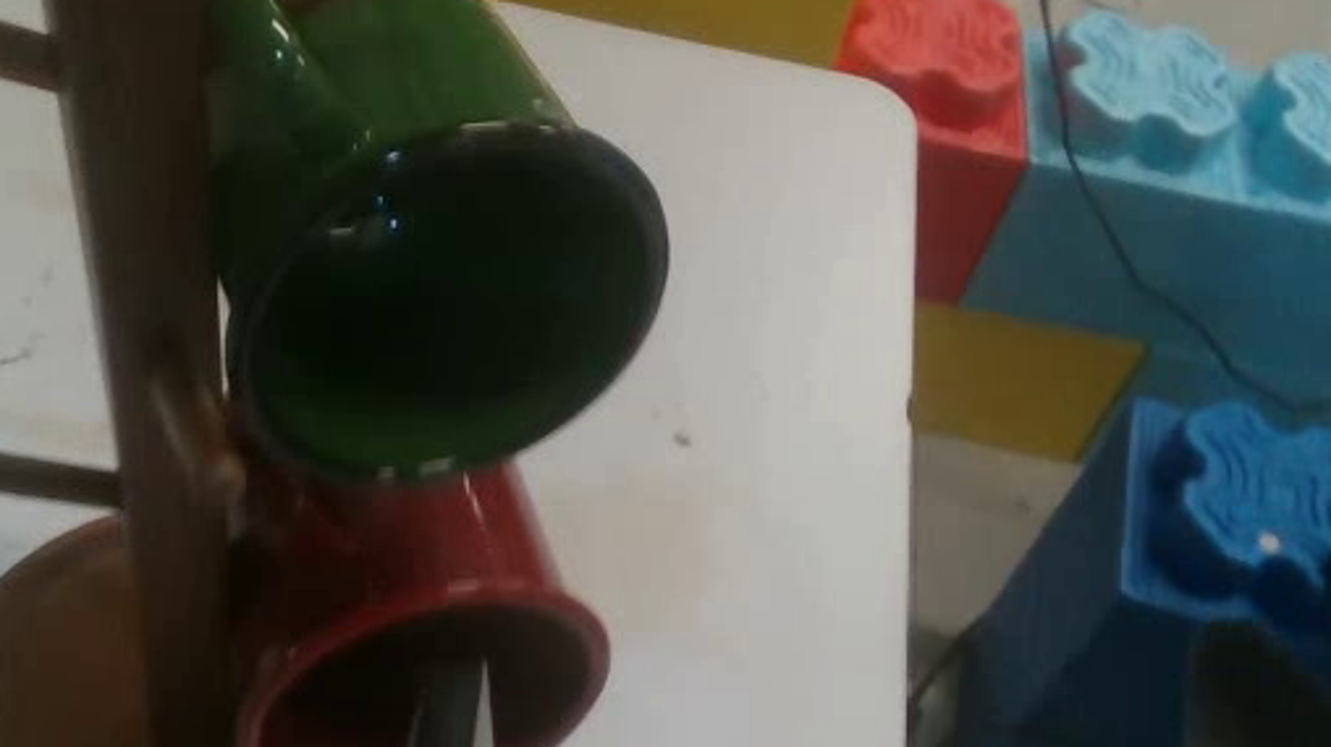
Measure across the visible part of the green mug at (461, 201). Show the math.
Real size ~ 8.0 cm
Endpoints: (216, 214), (653, 192)
Apparent size = sqrt((653 - 216)**2 + (214 - 192)**2) = 438 px
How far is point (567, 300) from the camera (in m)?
0.331
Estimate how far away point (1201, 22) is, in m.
1.726
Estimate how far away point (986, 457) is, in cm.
128.1
